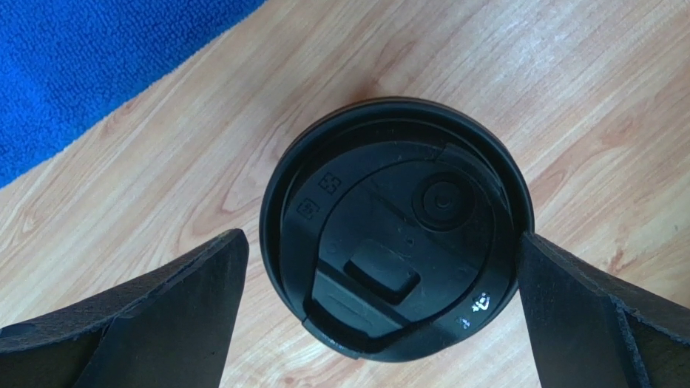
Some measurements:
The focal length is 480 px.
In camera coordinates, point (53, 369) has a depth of 6.7cm.
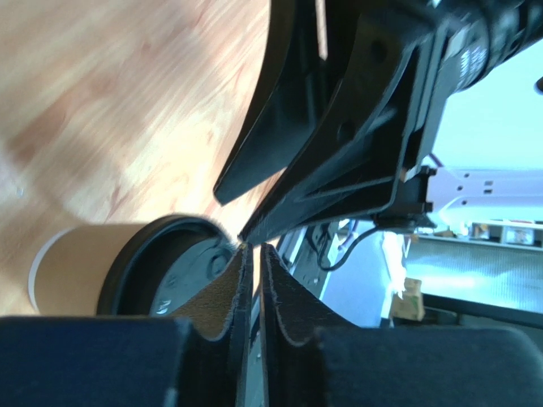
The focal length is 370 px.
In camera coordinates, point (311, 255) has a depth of 51.9cm.
